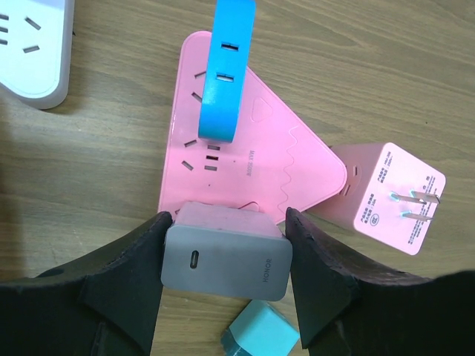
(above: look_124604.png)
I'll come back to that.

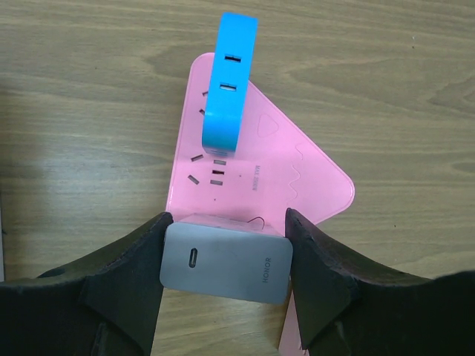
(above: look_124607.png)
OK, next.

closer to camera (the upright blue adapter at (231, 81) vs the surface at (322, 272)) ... the surface at (322, 272)
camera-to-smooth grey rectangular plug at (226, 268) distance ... 13 cm
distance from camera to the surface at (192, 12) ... 21 cm
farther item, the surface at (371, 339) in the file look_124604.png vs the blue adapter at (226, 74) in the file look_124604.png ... the blue adapter at (226, 74) in the file look_124604.png
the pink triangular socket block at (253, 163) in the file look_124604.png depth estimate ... 18 cm
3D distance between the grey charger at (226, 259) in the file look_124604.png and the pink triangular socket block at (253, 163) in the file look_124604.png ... 7 cm
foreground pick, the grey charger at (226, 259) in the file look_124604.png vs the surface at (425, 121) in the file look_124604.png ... the grey charger at (226, 259) in the file look_124604.png
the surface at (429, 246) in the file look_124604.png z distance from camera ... 27 cm
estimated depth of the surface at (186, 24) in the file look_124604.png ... 21 cm
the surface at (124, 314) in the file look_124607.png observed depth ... 9 cm
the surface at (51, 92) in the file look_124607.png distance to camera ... 19 cm
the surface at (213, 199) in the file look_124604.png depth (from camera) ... 18 cm
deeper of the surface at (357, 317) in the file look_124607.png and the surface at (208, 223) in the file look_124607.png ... the surface at (208, 223) in the file look_124607.png
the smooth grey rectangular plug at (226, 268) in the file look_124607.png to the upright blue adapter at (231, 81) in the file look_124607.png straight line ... 8 cm
